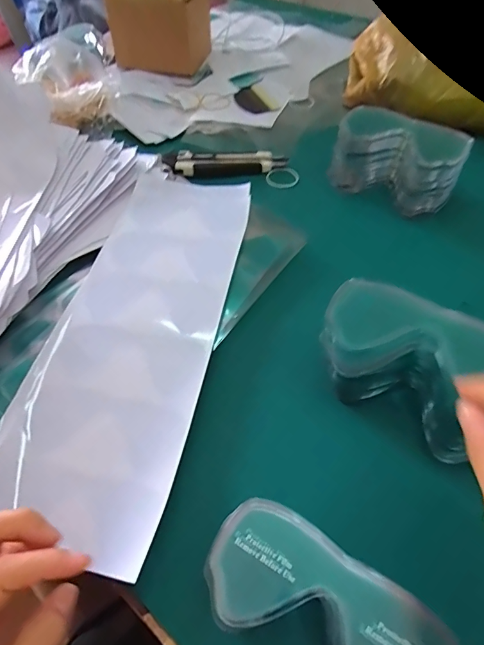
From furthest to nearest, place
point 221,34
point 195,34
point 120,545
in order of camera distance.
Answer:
1. point 221,34
2. point 195,34
3. point 120,545

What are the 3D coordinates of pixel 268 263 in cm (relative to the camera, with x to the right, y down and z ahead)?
(2.7, -6.1, 42.4)

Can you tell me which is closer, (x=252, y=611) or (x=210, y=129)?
(x=252, y=611)

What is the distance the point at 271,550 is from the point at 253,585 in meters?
0.021

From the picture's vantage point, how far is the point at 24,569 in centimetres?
20.8

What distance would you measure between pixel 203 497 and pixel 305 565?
4.02 inches

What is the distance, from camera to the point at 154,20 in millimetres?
618

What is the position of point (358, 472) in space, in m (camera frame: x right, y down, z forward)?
(0.092, 0.118, 0.325)

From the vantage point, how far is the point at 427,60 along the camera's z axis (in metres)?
0.500

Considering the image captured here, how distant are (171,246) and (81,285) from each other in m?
0.102

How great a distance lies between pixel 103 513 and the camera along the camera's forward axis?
293 mm

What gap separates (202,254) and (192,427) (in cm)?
18.2

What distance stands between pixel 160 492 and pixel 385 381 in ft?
0.640

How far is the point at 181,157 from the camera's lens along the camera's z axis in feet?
1.749

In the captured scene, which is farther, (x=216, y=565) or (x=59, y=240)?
(x=59, y=240)

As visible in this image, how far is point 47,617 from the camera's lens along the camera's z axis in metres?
0.220

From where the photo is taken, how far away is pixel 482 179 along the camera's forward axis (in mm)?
479

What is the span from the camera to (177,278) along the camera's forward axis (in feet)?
1.350

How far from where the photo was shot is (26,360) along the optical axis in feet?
1.217

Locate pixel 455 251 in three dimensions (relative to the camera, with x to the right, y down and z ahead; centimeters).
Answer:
(24.6, -8.2, 47.3)

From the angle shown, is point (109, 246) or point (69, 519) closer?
point (69, 519)

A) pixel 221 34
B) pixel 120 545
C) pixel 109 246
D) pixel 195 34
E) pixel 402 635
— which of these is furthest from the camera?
pixel 221 34
